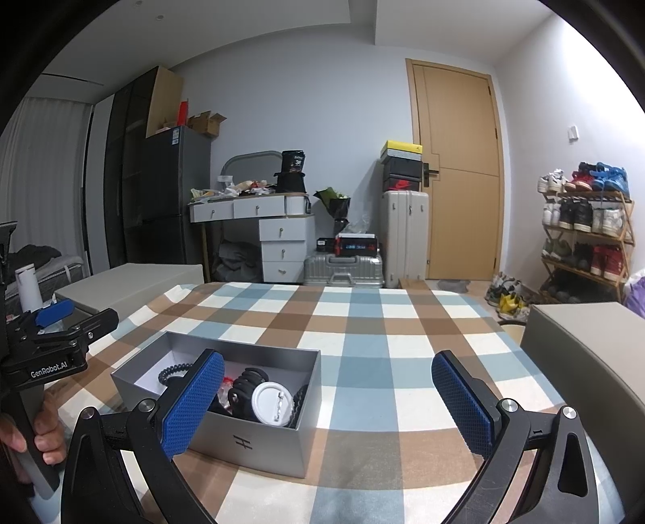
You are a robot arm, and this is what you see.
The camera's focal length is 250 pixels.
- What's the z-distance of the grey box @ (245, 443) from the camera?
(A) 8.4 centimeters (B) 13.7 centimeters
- B
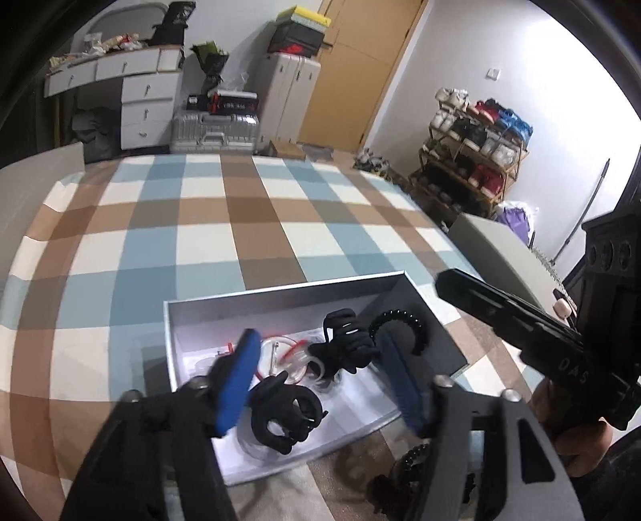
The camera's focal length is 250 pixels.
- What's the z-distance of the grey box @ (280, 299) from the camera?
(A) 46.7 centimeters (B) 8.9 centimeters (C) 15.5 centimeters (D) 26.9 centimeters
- C
